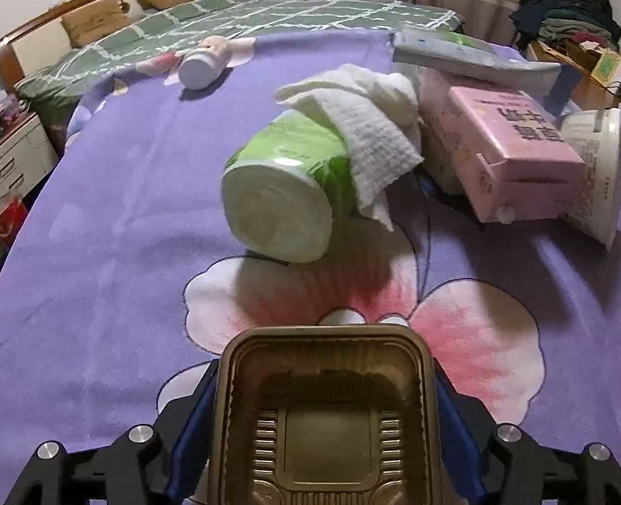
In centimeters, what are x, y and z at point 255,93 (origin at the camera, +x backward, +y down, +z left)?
(-30.7, -15.8, 5.5)

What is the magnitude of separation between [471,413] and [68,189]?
0.31 meters

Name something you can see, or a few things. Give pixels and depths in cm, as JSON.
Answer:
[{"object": "pink box", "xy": [509, 145], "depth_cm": 11.7}, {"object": "brown square plastic tray", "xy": [326, 437], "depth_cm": 9.8}, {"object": "green-wrapped paper roll", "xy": [286, 195], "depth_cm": 12.9}, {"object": "white bottle", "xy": [200, 65], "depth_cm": 30.6}, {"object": "purple flowered tablecloth", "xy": [102, 306], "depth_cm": 15.4}, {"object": "white paper bowl", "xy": [595, 173], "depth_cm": 12.7}]

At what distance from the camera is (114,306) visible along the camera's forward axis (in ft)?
0.50

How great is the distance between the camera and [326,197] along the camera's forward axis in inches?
4.95

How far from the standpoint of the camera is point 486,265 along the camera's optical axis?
0.16 meters

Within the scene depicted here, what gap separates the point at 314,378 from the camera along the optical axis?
0.359 feet

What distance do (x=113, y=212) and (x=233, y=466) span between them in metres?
0.18

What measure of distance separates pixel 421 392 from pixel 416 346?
0.048ft

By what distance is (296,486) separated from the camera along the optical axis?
0.285 feet

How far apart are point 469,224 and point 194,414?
16.6 centimetres

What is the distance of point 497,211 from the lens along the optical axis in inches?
5.22

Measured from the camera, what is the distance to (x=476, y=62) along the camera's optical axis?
0.14 m

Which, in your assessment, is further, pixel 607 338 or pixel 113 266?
pixel 113 266

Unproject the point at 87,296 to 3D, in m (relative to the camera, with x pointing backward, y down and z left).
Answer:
(-0.158, 0.022, 0.125)

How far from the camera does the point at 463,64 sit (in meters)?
0.15

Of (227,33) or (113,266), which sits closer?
(113,266)

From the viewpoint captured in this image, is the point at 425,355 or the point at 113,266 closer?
the point at 425,355
